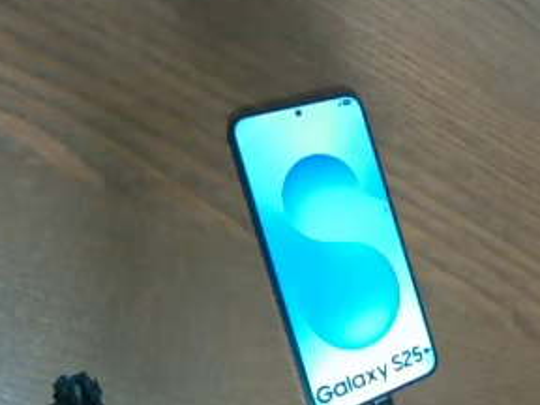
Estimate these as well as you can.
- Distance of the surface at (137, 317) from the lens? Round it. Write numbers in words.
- eleven inches
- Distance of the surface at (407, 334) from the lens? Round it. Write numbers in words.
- twelve inches
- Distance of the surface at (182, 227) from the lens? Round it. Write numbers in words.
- twelve inches
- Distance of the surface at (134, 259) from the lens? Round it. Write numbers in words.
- eleven inches
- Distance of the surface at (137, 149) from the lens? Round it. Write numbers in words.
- twelve inches
